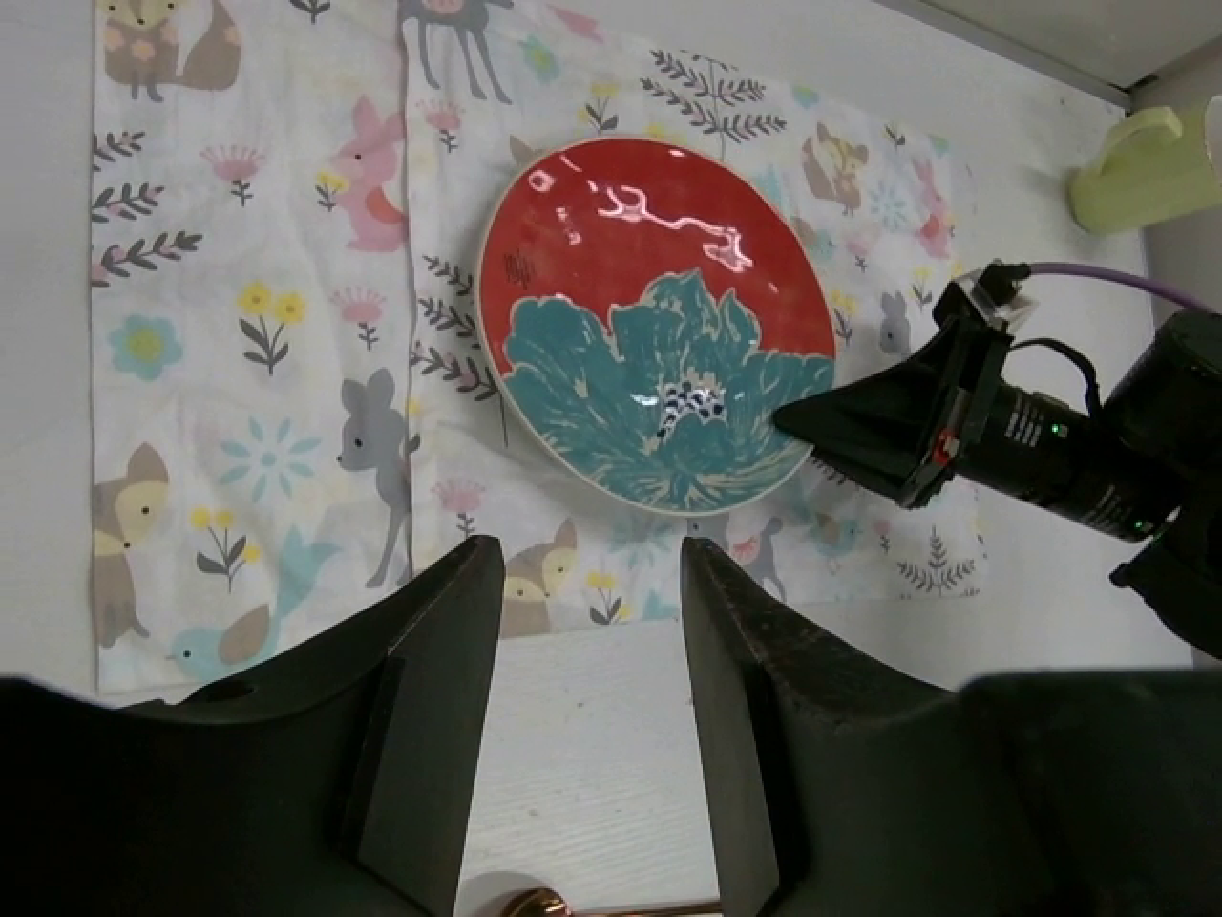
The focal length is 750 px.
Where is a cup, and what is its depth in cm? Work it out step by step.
Pixel: (1156, 170)
Endpoints: (1139, 114), (1159, 219)
Apparent span = √((1159 − 1139)² + (219 − 114)²) = 107 px
Real span ≈ 9.1 cm
Distance from the camera = focal length × real span ÷ apparent span = 750 × 9.1 ÷ 107 = 63.8 cm
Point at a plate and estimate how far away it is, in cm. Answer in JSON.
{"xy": [655, 316], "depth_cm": 41.7}
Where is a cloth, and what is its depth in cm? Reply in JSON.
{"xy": [252, 285], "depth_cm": 32.8}
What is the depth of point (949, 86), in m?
0.60
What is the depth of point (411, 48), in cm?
37.6
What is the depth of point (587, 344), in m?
0.39
